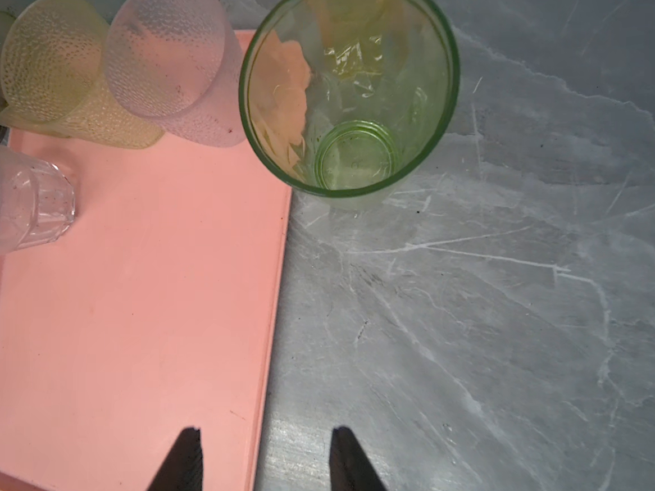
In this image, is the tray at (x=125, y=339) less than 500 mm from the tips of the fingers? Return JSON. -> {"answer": true}
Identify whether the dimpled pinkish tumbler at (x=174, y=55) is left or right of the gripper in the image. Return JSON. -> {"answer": "left"}
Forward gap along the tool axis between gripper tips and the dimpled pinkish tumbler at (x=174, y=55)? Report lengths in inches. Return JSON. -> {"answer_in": 6.5}
